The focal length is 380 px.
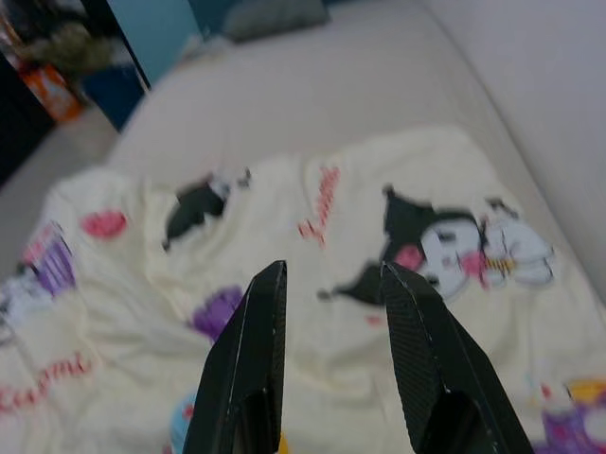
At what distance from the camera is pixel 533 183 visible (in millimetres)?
618

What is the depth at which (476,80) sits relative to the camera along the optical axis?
882mm

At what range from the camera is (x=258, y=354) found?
7.6 centimetres

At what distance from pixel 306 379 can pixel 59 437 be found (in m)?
0.284

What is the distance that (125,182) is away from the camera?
73.9 cm

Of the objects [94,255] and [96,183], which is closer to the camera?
[94,255]

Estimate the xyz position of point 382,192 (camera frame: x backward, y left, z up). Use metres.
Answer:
(-0.592, -0.122, 0.049)

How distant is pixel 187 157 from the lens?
33.31 inches

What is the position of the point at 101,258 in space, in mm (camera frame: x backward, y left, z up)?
(-602, 304, -52)

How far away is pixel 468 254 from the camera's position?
451 millimetres

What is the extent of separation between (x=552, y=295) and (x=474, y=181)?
203 millimetres

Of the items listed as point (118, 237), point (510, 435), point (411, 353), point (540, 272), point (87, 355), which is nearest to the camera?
point (510, 435)

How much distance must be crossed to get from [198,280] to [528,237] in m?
0.428

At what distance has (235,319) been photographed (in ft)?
0.278

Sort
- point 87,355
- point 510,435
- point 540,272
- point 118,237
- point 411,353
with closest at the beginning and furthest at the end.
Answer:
point 510,435 < point 411,353 < point 540,272 < point 87,355 < point 118,237

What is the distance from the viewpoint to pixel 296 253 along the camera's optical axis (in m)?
0.562

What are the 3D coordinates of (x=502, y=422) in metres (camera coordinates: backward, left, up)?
(-0.065, -0.033, -0.033)

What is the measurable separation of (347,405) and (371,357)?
0.055m

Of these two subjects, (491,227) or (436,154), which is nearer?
(491,227)

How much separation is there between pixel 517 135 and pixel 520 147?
0.079 ft

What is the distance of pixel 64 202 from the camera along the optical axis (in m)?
0.769

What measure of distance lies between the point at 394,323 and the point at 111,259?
588 millimetres

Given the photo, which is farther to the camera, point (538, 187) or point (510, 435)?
point (538, 187)
